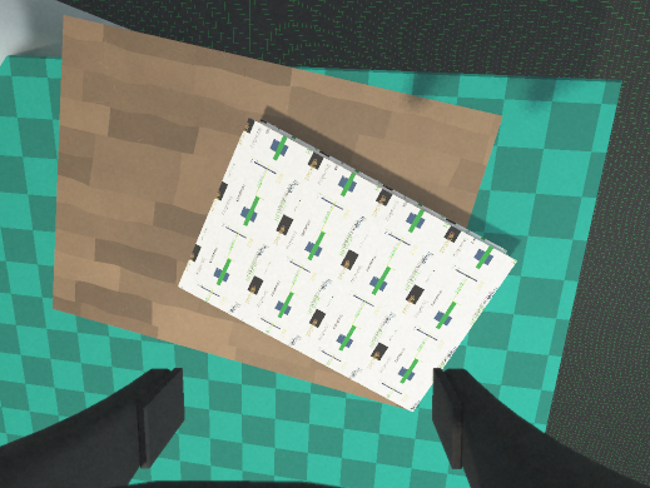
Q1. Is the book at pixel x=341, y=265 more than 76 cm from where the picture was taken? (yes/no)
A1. no

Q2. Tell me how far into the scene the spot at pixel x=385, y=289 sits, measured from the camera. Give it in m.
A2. 0.328 m

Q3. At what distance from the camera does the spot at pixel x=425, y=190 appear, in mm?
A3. 332 mm

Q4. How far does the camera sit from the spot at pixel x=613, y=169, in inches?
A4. 34.4 in

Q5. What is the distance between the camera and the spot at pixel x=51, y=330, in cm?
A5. 42.9 cm

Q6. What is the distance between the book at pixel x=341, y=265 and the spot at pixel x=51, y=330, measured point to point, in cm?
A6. 31.3 cm

